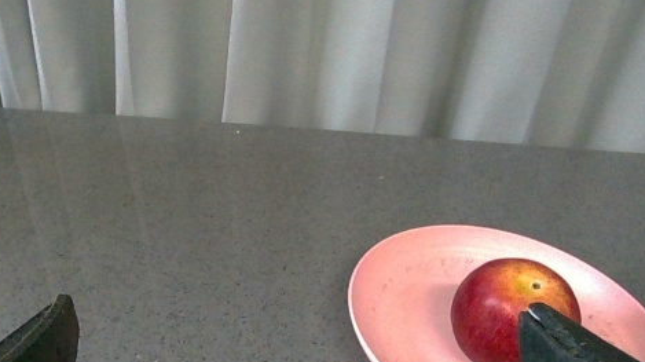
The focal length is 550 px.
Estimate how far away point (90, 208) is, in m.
0.579
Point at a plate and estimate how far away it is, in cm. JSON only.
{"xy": [406, 278], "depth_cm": 47.1}
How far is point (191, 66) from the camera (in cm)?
73.8
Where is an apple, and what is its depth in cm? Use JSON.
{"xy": [505, 285], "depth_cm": 36.4}
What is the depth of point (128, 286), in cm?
46.9
